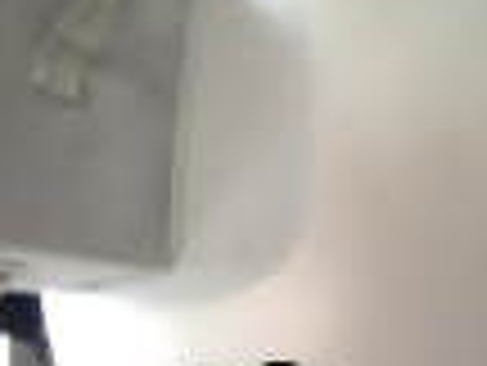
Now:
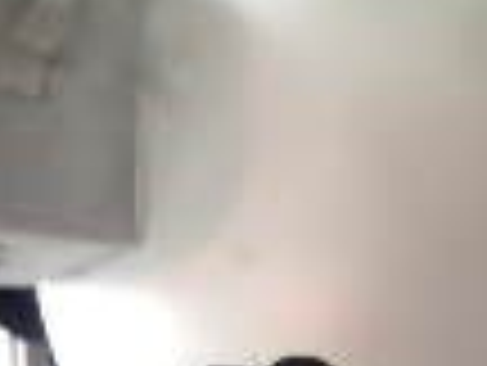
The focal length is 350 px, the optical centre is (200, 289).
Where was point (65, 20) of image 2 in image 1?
[109, 16]
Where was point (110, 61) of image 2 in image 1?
[150, 65]
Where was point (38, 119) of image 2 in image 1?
[73, 124]
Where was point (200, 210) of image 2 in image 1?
[245, 242]
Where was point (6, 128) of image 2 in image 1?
[38, 131]
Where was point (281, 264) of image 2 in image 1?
[335, 313]
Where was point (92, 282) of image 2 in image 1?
[101, 292]
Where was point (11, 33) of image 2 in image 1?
[49, 24]
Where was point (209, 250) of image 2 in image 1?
[252, 286]
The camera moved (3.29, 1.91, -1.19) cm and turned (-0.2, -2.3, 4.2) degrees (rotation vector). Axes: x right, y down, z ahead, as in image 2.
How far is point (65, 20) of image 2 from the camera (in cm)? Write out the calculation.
In image 1: (109, 16)
Lens distortion: too large to triangulate
Depth ≈ 21.9 cm
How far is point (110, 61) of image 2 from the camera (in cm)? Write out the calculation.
In image 1: (150, 65)
Lens distortion: too large to triangulate
Depth ≈ 25.1 cm
